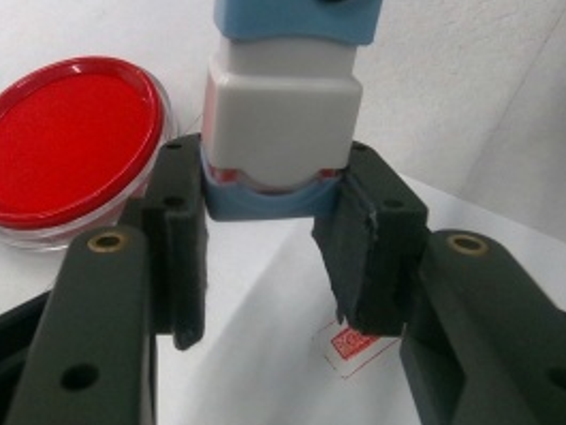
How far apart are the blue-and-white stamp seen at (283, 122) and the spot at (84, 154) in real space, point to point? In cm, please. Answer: It comes to 9.1 cm.
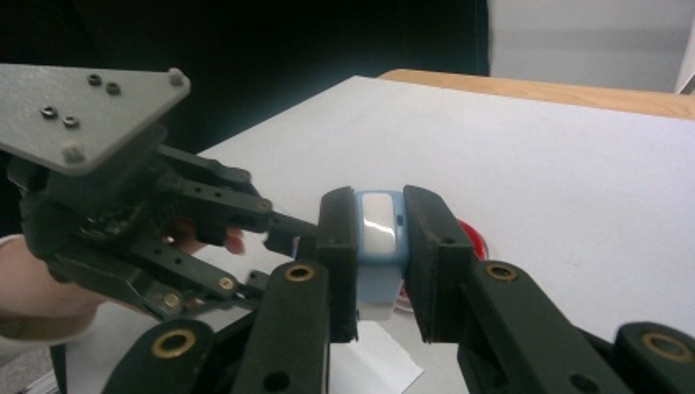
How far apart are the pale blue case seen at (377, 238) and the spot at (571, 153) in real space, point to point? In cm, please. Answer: It comes to 29.6 cm.
